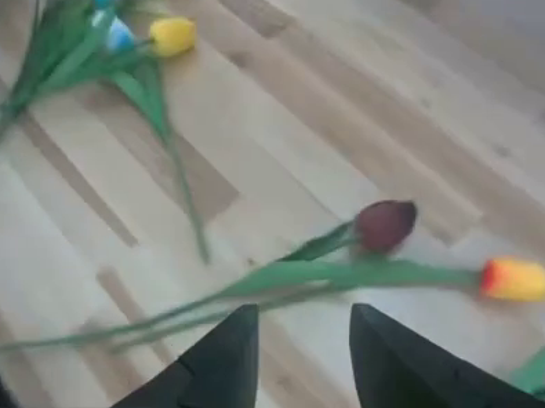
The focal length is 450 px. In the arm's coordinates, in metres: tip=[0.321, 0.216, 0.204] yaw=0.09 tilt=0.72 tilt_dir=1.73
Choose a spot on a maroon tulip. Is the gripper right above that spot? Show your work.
Maroon tulip: pixel (388, 218)
Spot straight below the gripper: (295, 379)
Error right in the picture ≈ 0.068 m
Error up in the picture ≈ 0.107 m
Picture right, in the arm's axes = (cos(yaw), sin(yaw)) = (cos(0.09), sin(0.09)) = (0.996, 0.090)
Picture up, in the arm's axes = (-sin(yaw), cos(yaw)) = (-0.090, 0.996)
Move = error right × picture right + error up × picture up = 0.068 × (0.996, 0.090) + 0.107 × (-0.090, 0.996) = (0.058, 0.113) m
Goal = tip + move = (0.321, 0.216) + (0.058, 0.113) = (0.379, 0.329) m
Distance to move = √(0.058² + 0.113²) = 0.127 m
Lined up (within 0.02 m)? 0.127 ≥ 0.02, so no
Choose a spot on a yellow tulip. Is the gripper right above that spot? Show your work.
Yellow tulip: pixel (173, 29)
Spot straight below the gripper: (295, 379)
Error right in the picture ≈ -0.108 m
Error up in the picture ≈ 0.313 m
Picture right, in the arm's axes = (cos(yaw), sin(yaw)) = (cos(0.09), sin(0.09)) = (0.996, 0.090)
Picture up, in the arm's axes = (-sin(yaw), cos(yaw)) = (-0.090, 0.996)
Move = error right × picture right + error up × picture up = -0.108 × (0.996, 0.090) + 0.313 × (-0.090, 0.996) = (-0.136, 0.302) m
Goal = tip + move = (0.321, 0.216) + (-0.136, 0.302) = (0.185, 0.518) m
Distance to move = √((-0.136)² + 0.302²) = 0.331 m
Lined up (within 0.02 m)? 0.331 ≥ 0.02, so no
